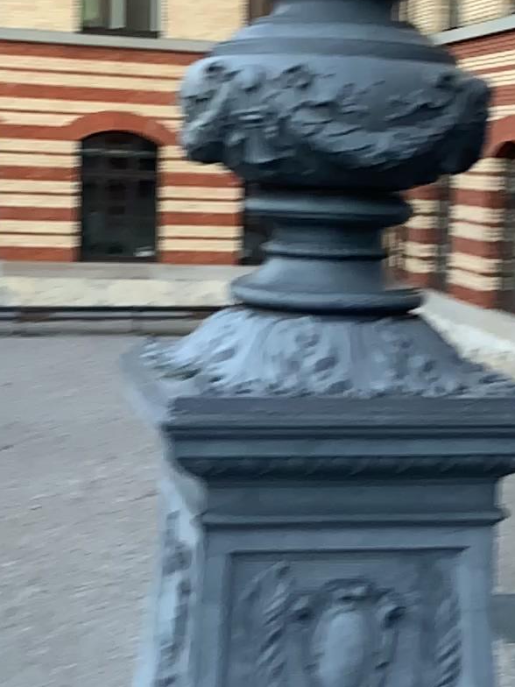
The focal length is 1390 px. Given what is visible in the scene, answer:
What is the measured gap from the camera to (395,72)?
1.56 m

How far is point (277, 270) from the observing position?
66.9 inches

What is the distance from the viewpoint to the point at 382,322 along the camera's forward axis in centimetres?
168

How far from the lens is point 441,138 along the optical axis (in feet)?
5.28

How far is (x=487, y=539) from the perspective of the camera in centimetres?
169

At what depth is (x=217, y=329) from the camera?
165cm

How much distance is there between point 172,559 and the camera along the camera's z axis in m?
1.66
